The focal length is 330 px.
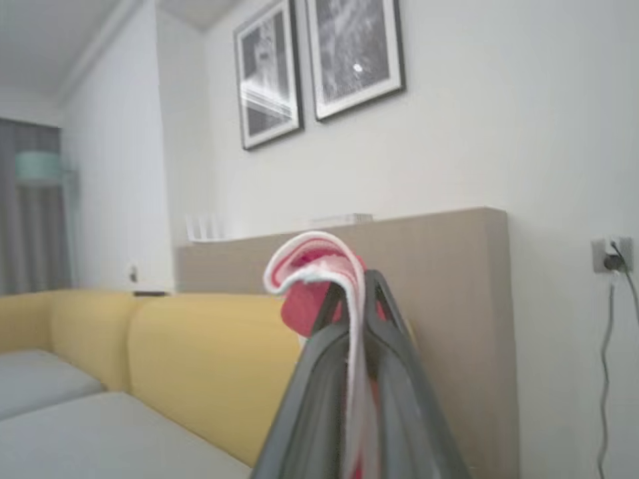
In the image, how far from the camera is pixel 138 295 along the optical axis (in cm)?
142.3

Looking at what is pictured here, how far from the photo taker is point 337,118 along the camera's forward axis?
1.25m

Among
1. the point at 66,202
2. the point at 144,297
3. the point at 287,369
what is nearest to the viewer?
the point at 287,369

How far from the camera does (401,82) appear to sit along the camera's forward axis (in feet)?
3.43

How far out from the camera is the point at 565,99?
76.8cm

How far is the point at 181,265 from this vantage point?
5.314 feet

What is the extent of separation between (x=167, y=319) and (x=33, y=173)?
6.992ft

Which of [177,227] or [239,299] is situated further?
[177,227]

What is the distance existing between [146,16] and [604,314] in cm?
228.4

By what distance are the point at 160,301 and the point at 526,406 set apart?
4.055 feet

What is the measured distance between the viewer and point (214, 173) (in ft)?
5.92

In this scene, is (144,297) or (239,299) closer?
(239,299)

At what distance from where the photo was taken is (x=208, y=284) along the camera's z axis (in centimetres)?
146.8

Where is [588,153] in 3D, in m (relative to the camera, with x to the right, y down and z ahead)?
(0.669, -0.218, 0.735)

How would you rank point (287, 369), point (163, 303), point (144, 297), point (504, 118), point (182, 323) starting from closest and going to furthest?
point (287, 369) → point (504, 118) → point (182, 323) → point (163, 303) → point (144, 297)

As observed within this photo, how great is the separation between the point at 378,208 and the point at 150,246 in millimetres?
1250

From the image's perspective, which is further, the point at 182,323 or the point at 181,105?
the point at 181,105

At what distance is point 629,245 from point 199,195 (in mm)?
1754

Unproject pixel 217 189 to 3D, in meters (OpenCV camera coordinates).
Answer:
(-0.529, -0.264, 1.792)

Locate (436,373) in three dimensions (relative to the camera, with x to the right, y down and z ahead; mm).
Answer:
(295, 338, 776)

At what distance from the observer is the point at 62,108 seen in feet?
8.83

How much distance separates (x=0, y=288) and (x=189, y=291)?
2.11 meters

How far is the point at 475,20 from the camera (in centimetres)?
91.4
